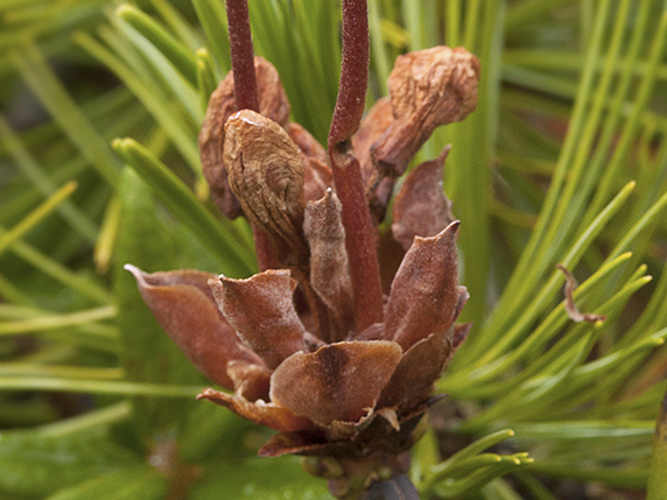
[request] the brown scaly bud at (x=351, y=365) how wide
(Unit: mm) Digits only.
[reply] 24
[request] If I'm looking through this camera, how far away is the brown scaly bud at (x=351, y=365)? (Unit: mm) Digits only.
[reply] 135
